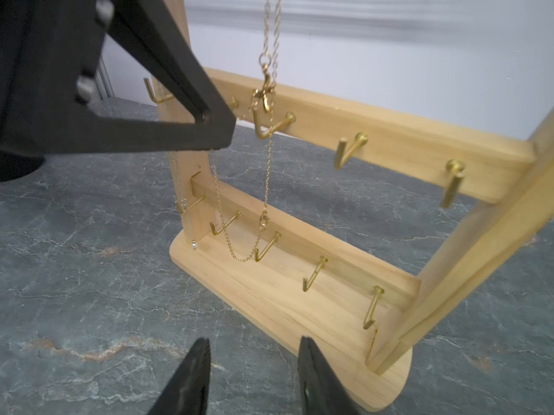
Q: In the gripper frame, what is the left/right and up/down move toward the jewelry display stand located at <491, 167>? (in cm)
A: Move the gripper 9.2 centimeters right and 6.0 centimeters up.
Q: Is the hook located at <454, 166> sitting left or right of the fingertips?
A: Right.
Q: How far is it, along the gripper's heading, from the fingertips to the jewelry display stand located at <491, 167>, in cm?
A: That'd be 3.2 centimeters.
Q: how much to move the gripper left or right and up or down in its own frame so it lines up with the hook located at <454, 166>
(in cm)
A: The alignment correction needed for the hook located at <454, 166> in the tool frame is 8.2 centimeters right and 5.9 centimeters up.
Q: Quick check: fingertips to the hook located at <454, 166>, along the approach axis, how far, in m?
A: 0.037 meters along the approach axis.
